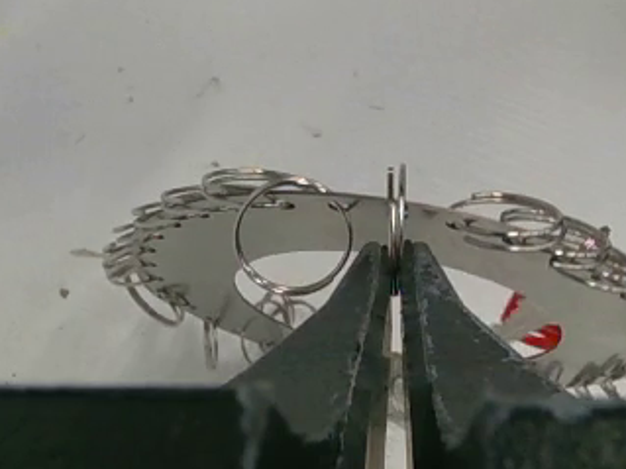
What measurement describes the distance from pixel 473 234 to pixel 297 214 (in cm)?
4.0

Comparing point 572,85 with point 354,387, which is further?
point 572,85

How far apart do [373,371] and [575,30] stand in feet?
1.02

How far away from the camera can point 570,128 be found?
324mm

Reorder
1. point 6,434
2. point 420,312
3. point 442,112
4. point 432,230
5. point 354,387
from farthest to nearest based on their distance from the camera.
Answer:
point 442,112, point 432,230, point 420,312, point 354,387, point 6,434

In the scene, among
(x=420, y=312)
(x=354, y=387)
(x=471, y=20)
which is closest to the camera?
(x=354, y=387)

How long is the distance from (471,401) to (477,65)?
0.28 meters

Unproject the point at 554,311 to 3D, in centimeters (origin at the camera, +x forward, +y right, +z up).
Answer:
(16.9, 5.4, -1.7)

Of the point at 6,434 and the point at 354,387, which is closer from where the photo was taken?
the point at 6,434

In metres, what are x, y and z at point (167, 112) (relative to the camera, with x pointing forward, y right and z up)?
(0.320, -0.059, 0.050)

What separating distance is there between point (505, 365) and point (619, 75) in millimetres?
293

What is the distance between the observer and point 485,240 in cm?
15.2

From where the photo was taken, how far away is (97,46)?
1.099 feet

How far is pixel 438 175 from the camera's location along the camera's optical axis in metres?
0.31

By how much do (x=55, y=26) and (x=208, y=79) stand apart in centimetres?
7.2

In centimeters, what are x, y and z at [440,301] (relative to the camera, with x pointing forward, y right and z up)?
(10.9, 1.8, -0.9)

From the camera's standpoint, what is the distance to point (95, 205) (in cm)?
29.9

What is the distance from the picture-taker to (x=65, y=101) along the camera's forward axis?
1.054 ft

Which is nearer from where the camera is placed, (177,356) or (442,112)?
(177,356)

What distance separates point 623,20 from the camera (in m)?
0.36

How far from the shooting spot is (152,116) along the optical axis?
319 mm

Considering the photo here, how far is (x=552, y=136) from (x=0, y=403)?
1.022 ft

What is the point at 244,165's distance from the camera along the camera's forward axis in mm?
309
